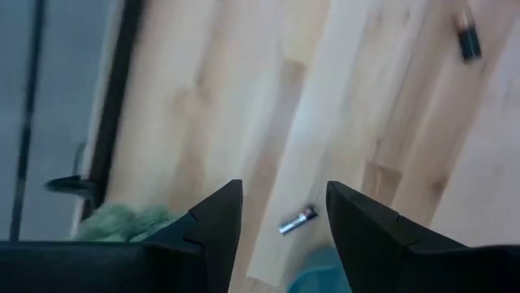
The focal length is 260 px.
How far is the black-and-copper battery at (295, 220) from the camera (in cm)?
31.4
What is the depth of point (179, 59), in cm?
33.4
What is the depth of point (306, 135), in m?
0.305
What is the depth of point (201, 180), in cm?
33.9
